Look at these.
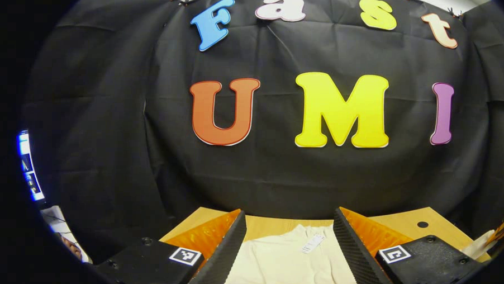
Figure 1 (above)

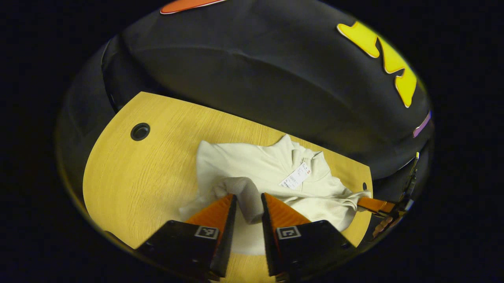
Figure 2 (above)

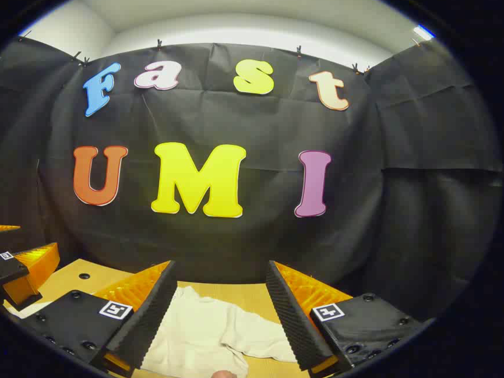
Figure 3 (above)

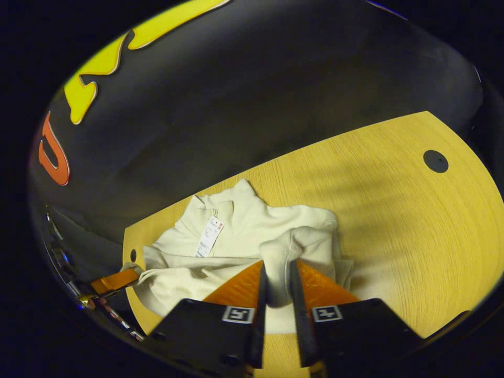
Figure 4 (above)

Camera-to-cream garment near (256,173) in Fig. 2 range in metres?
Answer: 0.274 meters
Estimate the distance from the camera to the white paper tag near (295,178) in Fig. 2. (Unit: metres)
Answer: 0.297 meters
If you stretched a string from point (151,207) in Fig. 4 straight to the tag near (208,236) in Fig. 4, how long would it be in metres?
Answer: 0.292 meters
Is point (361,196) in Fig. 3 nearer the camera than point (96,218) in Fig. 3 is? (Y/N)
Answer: N
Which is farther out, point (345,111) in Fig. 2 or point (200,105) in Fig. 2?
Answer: point (200,105) in Fig. 2
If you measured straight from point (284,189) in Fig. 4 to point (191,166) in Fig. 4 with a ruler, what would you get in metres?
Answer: 0.223 meters
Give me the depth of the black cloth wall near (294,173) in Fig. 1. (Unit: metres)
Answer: 0.625 meters
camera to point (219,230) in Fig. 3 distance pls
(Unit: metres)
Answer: 0.788 meters
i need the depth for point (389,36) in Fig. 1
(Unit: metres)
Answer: 0.457 meters
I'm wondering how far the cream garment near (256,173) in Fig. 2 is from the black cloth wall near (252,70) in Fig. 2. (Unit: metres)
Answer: 0.254 meters
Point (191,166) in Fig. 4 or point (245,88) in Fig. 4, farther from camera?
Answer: point (191,166) in Fig. 4
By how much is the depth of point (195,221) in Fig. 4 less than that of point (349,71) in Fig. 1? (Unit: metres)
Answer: 0.151 meters
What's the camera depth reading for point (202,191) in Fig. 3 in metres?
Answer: 0.781 meters
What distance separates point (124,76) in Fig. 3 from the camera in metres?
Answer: 0.741 meters
